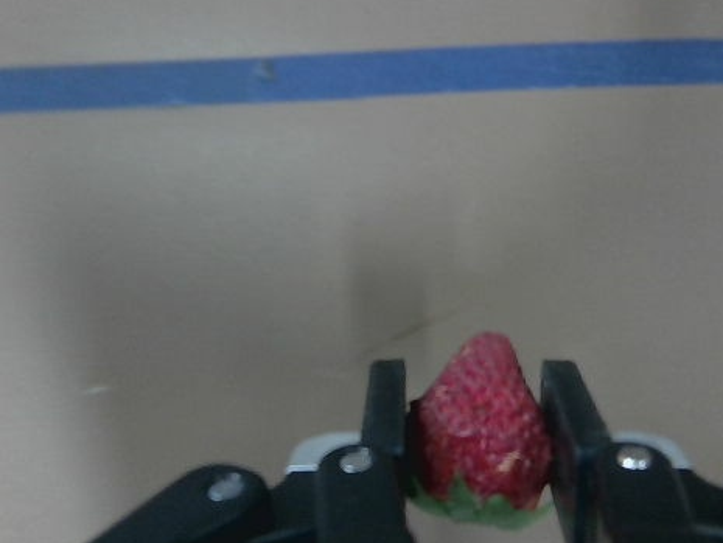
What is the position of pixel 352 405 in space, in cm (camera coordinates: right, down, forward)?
(-0.2, 3.3, 18.1)

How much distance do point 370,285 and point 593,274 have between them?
0.171 feet

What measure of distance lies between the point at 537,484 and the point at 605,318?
0.172 ft

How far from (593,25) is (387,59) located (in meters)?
0.04

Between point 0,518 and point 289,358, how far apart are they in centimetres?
8.8

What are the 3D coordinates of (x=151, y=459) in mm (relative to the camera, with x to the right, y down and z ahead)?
(-52, 47, 189)

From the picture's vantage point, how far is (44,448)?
0.19 m

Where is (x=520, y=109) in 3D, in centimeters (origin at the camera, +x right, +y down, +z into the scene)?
(3.5, -3.6, 15.7)

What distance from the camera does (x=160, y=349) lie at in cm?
18.0

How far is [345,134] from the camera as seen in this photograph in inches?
6.37

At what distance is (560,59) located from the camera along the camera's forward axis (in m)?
0.15

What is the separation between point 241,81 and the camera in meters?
0.16

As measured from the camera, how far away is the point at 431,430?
0.14 m

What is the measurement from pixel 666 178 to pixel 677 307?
3.1 centimetres

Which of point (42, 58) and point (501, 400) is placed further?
point (42, 58)

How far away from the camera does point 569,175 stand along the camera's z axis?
0.16 meters

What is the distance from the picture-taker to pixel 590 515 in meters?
0.12

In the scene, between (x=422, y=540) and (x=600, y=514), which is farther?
(x=422, y=540)

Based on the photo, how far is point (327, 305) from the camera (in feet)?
0.57

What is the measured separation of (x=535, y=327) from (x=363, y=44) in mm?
77

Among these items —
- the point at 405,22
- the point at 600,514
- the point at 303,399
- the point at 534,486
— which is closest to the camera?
the point at 600,514

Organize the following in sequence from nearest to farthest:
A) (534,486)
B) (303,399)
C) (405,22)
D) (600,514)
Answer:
1. (600,514)
2. (534,486)
3. (405,22)
4. (303,399)

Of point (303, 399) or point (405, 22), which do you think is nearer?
point (405, 22)
